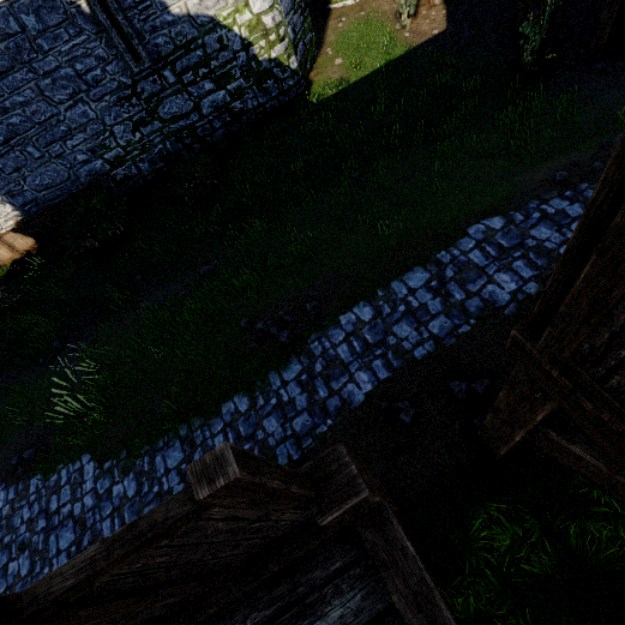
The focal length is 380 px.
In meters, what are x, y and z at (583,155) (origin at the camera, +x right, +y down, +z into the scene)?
(5.38, -3.12, 7.42)

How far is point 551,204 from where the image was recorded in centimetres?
650

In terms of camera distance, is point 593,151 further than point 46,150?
No

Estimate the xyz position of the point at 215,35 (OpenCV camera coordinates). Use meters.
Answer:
(-3.14, -9.03, 12.09)

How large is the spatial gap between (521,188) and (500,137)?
421 cm

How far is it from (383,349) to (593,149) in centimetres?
606

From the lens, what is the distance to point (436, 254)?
22.5ft

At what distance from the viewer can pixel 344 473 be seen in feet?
7.67

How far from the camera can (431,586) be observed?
2.82m

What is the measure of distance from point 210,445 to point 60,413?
4.89 meters

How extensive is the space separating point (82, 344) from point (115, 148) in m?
7.41

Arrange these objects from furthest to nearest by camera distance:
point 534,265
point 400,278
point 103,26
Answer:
point 103,26 → point 400,278 → point 534,265

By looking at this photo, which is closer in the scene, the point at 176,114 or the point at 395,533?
the point at 395,533

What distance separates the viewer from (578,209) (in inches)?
246

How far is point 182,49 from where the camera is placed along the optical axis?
11985 millimetres

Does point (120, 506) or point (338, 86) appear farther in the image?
point (338, 86)

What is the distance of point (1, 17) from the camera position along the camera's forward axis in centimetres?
965

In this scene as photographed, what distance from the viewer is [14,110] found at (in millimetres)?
11216

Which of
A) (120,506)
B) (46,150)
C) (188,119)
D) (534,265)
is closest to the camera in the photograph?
(534,265)

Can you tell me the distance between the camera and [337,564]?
310 cm

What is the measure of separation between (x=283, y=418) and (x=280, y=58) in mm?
13006

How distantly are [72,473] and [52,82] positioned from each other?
10.9 metres

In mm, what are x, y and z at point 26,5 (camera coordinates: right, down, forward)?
(-7426, -8017, 9689)
